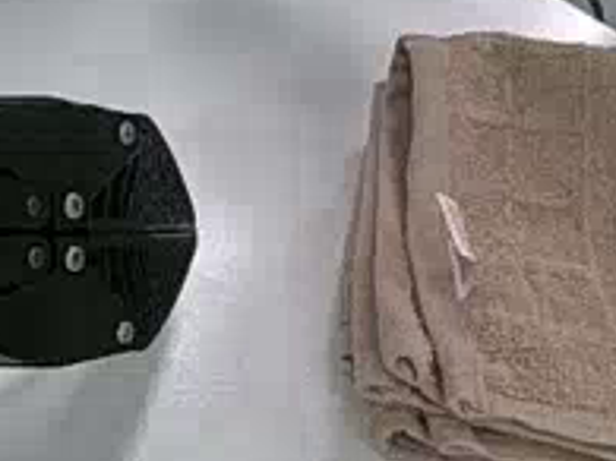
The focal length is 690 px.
**Question:** What's the distance from my viewpoint to the spot at pixel x=48, y=67? Give it in centimeters.
**Answer:** 28.3

**Question:** Estimate the camera's range to the spot at pixel x=554, y=437. Give it in centimeters.
**Answer:** 18.8

**Question:** what is distance between the spot at pixel x=396, y=26 and the spot at pixel x=203, y=348
Give it in centimeters.
**Answer:** 30.7

